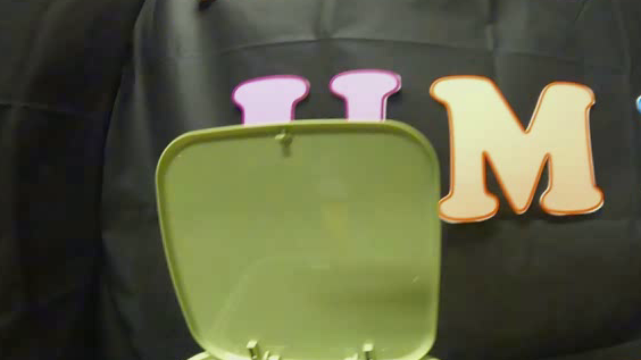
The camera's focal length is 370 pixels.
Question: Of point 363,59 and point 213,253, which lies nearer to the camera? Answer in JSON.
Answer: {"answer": "point 213,253"}

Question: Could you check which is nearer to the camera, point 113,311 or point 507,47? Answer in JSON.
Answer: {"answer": "point 507,47"}

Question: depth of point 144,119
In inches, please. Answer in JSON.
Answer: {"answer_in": 27.0}

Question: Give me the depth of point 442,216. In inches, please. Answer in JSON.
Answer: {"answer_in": 22.0}

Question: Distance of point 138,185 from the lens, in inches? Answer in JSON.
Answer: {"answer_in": 26.9}

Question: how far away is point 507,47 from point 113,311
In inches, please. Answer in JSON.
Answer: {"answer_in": 39.7}

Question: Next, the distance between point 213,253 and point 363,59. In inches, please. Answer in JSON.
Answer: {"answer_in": 19.3}

